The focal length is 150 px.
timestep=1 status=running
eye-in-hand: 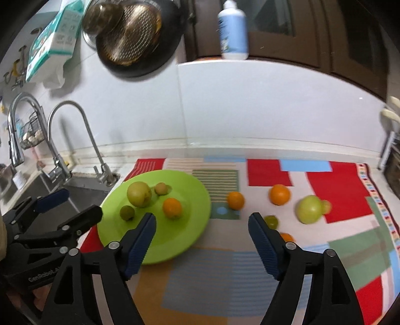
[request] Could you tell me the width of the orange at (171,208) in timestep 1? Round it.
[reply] It measures about 3 cm.
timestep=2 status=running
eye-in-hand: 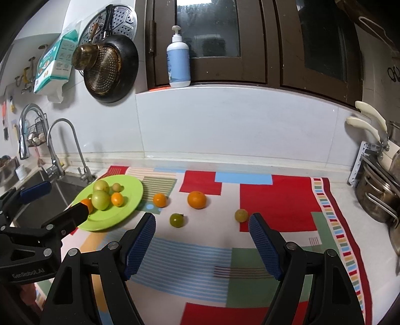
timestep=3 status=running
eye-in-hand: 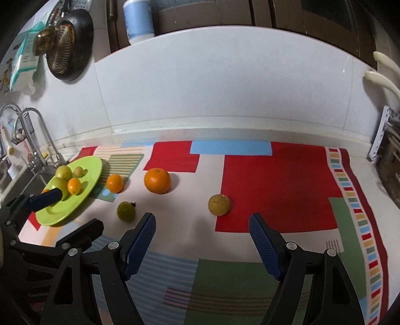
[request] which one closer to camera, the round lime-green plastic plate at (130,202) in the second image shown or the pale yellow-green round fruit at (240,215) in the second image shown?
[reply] The pale yellow-green round fruit is the nearer one.
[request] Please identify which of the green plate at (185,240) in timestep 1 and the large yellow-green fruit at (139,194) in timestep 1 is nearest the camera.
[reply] The closer one is the green plate.
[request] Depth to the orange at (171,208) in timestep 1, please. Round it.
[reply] Approximately 24 cm.
